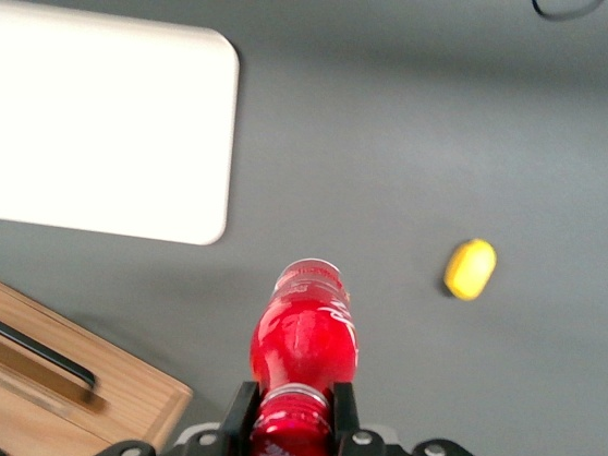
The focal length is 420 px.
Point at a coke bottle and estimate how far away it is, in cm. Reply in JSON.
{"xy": [303, 340], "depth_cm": 17.6}
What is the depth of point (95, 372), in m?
0.546
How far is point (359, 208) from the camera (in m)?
0.579
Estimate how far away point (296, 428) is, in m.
0.127
